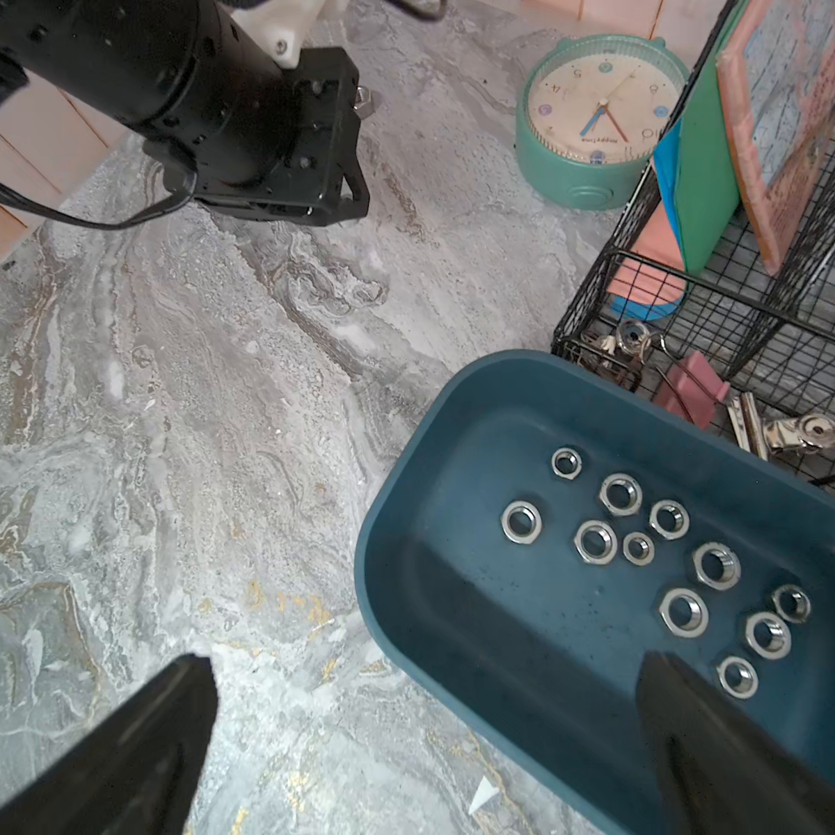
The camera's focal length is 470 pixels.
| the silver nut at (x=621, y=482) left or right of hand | right |
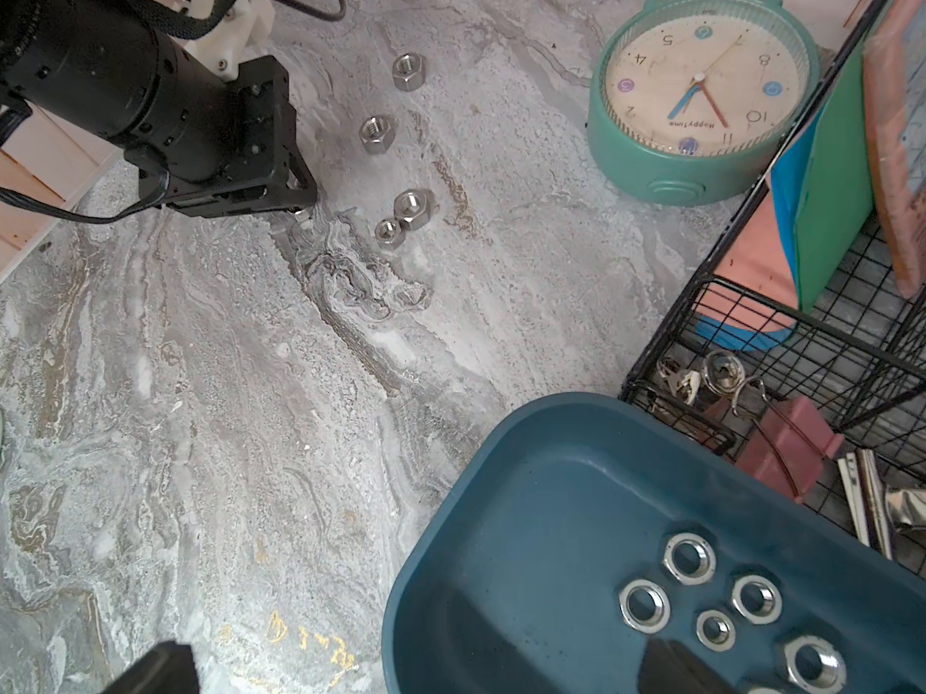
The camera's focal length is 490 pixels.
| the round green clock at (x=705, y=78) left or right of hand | right |
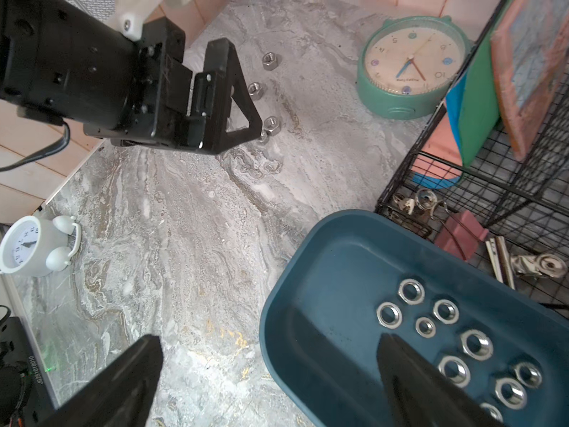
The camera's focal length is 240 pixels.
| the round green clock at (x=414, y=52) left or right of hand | right |
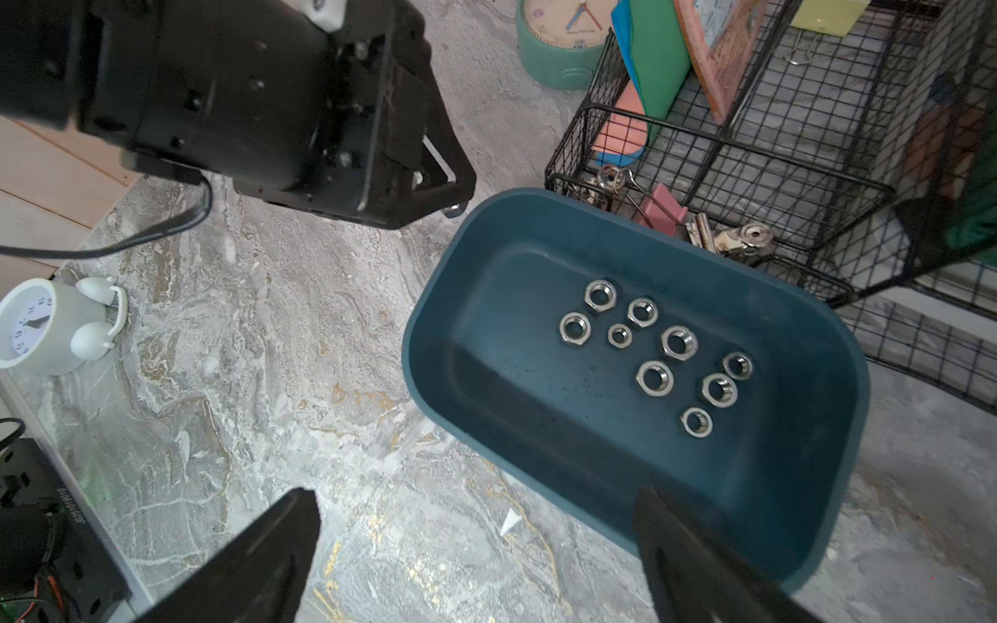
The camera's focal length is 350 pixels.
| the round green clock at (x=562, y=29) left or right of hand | right |
